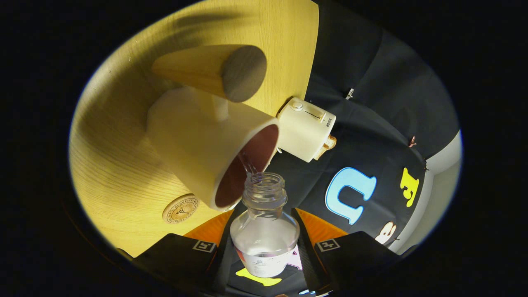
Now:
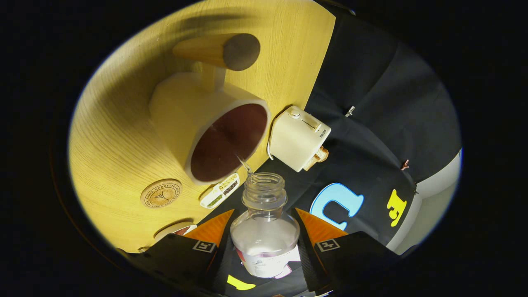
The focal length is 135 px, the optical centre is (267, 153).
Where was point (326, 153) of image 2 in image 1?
[333, 140]
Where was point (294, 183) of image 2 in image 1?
[305, 173]
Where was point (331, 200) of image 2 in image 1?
[344, 185]
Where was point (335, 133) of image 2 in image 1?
[339, 117]
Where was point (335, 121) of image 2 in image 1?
[337, 105]
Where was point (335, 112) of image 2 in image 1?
[335, 96]
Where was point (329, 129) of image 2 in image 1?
[334, 117]
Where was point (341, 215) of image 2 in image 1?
[356, 199]
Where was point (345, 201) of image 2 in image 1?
[359, 185]
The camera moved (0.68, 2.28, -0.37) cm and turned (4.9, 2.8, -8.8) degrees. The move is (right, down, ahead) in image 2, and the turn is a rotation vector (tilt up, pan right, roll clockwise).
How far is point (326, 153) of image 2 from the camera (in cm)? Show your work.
In image 1: (333, 140)
Lens distortion: too large to triangulate
Depth by eye ≈ 43.6 cm
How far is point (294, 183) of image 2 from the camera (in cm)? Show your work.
In image 1: (305, 173)
Lens distortion: too large to triangulate
Depth by eye ≈ 62.2 cm
